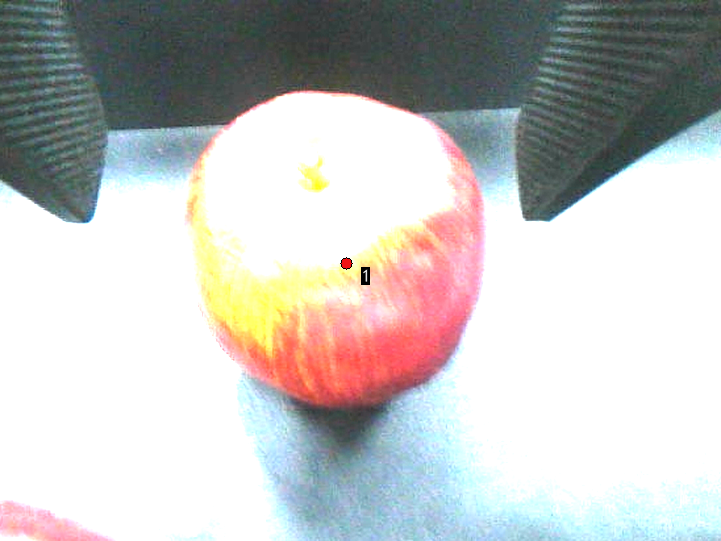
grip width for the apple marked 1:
7 centimeters
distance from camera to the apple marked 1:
14 centimeters
